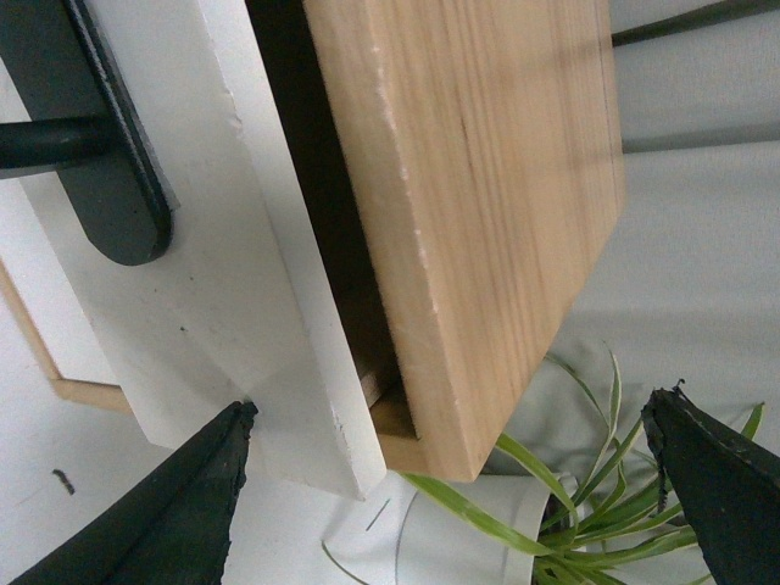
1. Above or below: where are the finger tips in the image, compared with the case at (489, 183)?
The finger tips appear below the case at (489, 183) in the image.
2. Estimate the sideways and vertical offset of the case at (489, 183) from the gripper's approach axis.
It's 1.5 cm right and 3.6 cm up.
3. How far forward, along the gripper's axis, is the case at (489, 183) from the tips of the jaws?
Something like 3.6 cm.
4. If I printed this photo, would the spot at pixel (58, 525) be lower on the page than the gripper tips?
Yes.
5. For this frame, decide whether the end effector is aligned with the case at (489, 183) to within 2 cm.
No
